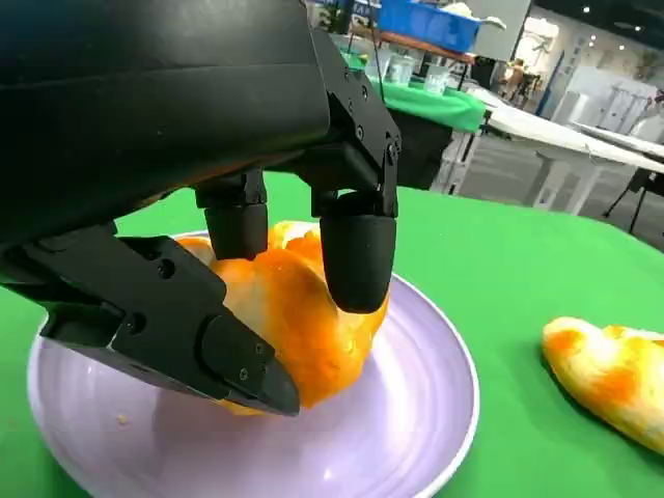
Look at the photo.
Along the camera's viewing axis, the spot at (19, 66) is 51 mm out.
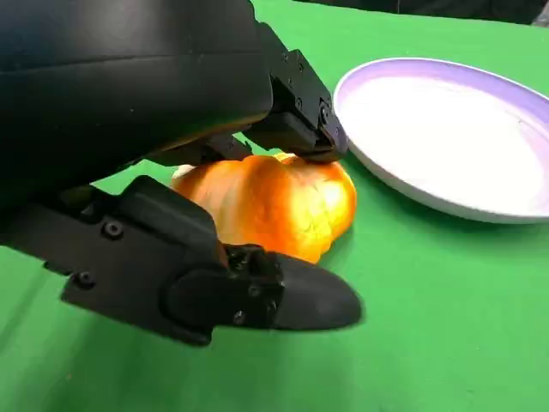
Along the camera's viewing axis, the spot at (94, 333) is 150 mm out.
